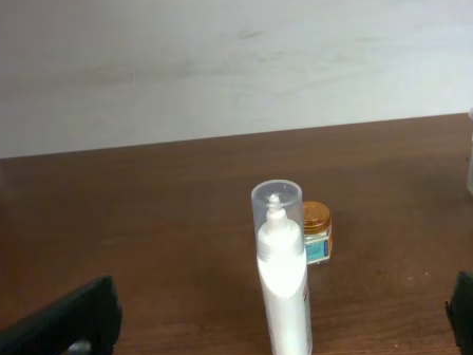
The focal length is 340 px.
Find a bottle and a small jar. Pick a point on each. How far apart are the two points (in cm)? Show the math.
Bottle: at (277, 194), depth ≈ 19.2 cm
Small jar: at (316, 211), depth ≈ 31.8 cm
Offset in the image plane ≈ 4.0 cm
Depth offset = 31.8 − 19.2 = 12.6 cm
Distance = √(offset in the image plane² + depth offset²) = √(4.0² + 12.6²) = 13.2 cm
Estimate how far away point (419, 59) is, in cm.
58.2
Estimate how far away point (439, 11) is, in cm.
54.6
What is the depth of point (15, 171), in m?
0.583
